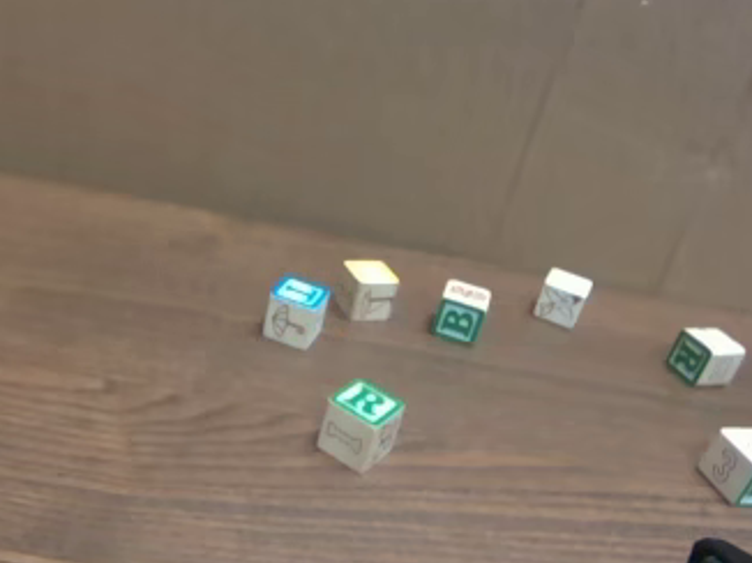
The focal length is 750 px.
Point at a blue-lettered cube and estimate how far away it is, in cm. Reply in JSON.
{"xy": [296, 298], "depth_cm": 45.0}
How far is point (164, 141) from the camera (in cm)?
60.9
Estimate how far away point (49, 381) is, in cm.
39.1
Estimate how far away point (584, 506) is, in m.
0.379
